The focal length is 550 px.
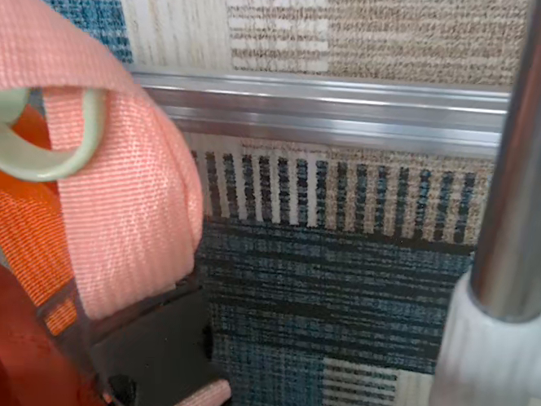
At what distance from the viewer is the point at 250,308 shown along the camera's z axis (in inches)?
20.39

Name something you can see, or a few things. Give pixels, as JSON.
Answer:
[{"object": "orange bag", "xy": [17, 365]}]

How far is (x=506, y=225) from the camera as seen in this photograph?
133 millimetres

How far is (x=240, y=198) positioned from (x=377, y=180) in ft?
0.37

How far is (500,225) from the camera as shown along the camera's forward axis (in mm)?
134

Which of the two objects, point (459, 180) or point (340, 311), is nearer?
point (459, 180)

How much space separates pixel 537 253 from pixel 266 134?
0.24 m

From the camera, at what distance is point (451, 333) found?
0.16 m

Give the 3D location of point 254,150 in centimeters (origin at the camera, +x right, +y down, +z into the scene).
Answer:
(-1.3, -3.8, 42.2)

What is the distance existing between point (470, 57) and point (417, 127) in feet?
0.19

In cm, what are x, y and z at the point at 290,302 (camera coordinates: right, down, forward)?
(1.7, 8.3, 50.1)

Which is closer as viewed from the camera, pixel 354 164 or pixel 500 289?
pixel 500 289

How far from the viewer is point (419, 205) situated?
0.42 metres

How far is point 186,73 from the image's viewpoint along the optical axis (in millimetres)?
382

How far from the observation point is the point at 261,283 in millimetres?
498

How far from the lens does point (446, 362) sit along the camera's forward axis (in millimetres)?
165

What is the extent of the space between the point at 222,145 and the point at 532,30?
1.068 ft

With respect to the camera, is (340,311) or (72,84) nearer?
(72,84)
